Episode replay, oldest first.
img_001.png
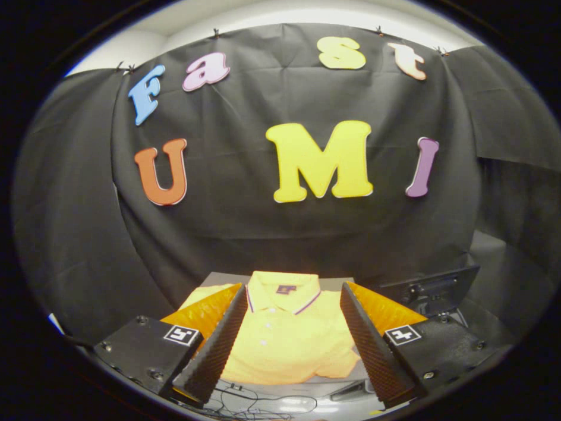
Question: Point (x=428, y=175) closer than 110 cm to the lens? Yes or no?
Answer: yes

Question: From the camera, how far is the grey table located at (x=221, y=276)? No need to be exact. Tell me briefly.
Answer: 51 cm.

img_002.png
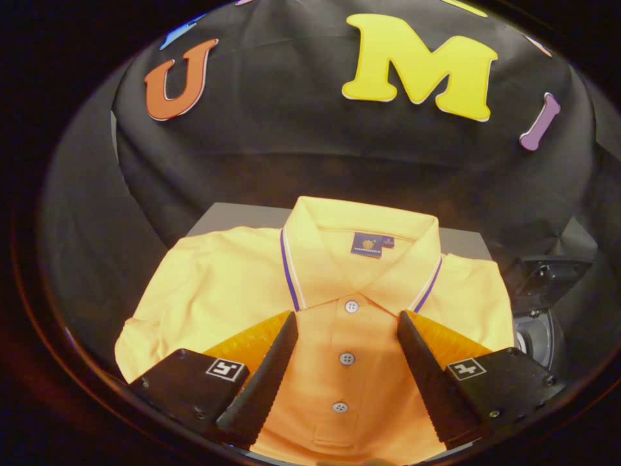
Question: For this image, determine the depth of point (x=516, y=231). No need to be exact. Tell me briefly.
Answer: 50 cm, roughly.

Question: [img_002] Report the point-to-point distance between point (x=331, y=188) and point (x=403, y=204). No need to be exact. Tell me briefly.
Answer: 22 cm or so.

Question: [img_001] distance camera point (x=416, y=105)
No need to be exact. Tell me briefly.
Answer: Its depth is about 50 cm.

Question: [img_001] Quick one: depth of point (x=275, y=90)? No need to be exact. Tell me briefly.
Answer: I'd say 56 cm.

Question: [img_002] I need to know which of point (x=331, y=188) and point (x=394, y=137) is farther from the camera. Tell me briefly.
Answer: That's point (x=331, y=188).

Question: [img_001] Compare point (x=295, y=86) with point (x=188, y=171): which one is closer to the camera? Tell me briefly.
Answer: Pretty sure it's point (x=295, y=86).

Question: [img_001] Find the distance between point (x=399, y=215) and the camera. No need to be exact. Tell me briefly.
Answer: About 68 cm from the camera.

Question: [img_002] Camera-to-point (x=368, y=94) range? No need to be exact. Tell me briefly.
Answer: About 35 cm from the camera.

